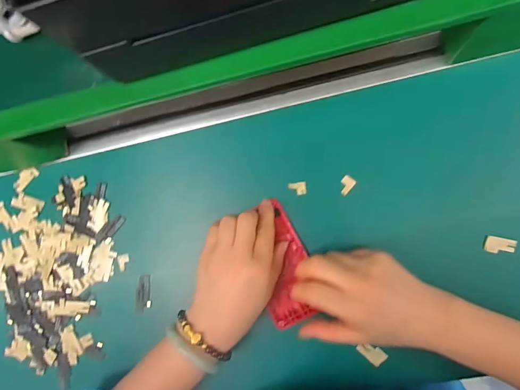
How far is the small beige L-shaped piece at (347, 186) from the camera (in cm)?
38.1
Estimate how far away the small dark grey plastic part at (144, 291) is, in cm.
40.9
